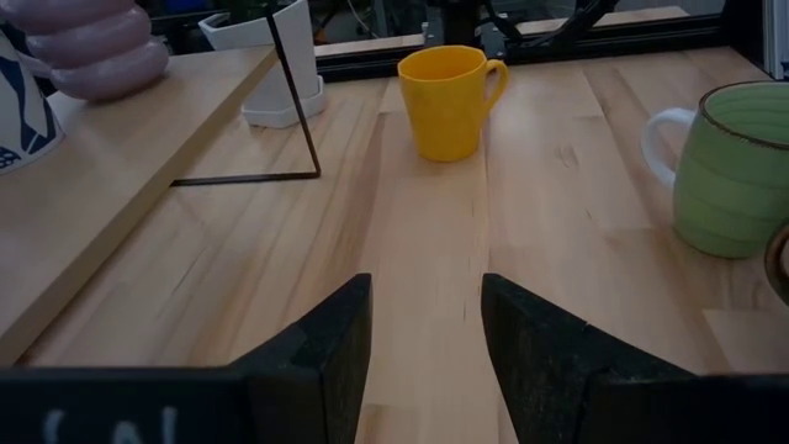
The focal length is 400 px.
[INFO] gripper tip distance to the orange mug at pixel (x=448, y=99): 31 cm.
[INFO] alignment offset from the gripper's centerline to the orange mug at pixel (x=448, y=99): 4 cm to the right, then 4 cm up.
